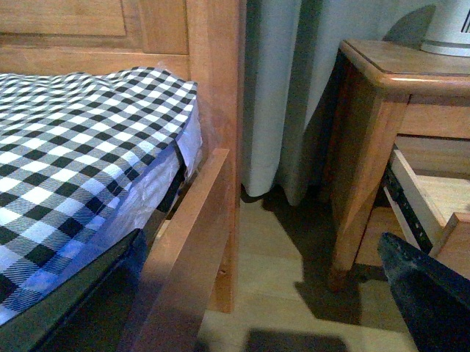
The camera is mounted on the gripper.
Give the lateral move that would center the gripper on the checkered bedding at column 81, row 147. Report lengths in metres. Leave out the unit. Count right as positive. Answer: -0.116
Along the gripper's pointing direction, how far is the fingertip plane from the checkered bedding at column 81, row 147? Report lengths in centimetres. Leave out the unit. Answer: 11.2
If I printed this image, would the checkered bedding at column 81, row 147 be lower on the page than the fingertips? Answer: no
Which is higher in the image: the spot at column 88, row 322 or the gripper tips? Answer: the gripper tips
